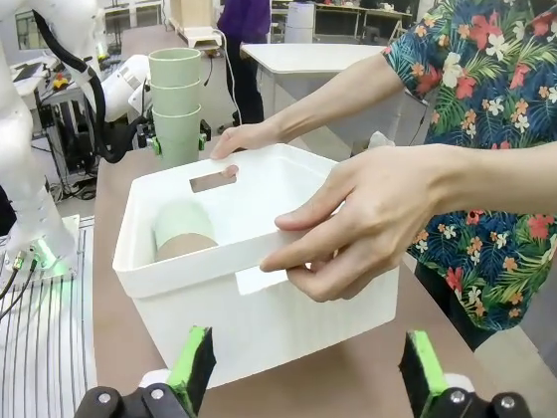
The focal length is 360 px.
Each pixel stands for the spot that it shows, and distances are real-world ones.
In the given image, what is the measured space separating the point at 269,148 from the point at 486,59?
401 millimetres

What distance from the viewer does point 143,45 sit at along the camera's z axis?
7.072 feet

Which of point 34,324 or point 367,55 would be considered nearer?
point 34,324

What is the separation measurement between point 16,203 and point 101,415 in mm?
852

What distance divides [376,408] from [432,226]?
1.438ft

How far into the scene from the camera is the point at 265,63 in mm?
1782

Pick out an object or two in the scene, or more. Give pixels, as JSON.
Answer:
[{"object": "basket", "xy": [256, 276]}]

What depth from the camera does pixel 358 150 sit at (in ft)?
8.062

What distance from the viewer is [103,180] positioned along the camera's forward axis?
86.9 centimetres

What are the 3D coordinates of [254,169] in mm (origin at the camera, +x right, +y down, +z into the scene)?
(-41, -66, 588)

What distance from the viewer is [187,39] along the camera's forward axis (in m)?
2.010

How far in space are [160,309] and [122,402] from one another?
19.4cm

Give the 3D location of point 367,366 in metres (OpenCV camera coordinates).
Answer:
(0.139, 0.245, 0.502)

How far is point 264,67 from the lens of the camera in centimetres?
179.8

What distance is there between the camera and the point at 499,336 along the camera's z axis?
1.517 m

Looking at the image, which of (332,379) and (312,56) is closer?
(332,379)

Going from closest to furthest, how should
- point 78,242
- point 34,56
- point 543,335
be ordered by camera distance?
point 78,242 < point 543,335 < point 34,56

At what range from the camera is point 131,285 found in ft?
0.839
